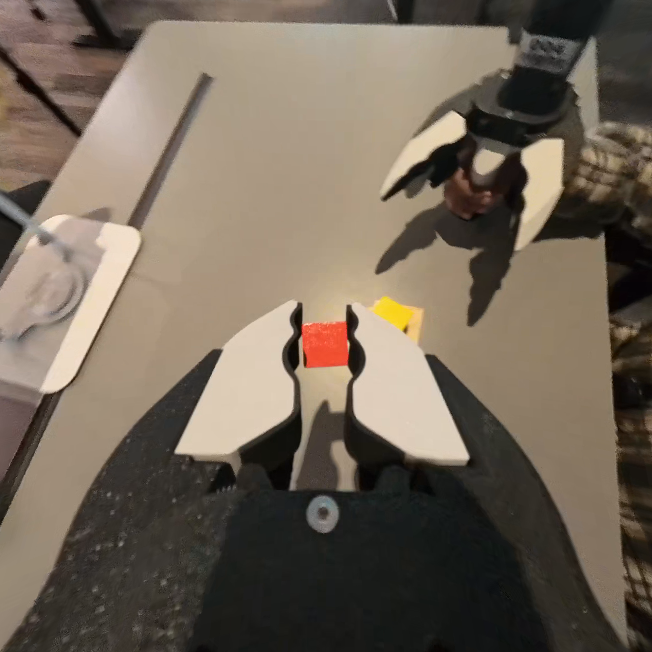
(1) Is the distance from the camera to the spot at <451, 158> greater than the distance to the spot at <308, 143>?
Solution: nope
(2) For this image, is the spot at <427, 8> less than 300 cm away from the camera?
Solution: yep
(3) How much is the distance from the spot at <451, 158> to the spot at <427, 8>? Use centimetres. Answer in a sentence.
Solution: The distance is about 214.8 cm.
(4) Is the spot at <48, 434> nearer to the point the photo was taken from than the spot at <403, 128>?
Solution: yep
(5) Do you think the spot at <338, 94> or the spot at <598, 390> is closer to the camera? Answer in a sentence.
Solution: The spot at <598, 390> is closer.
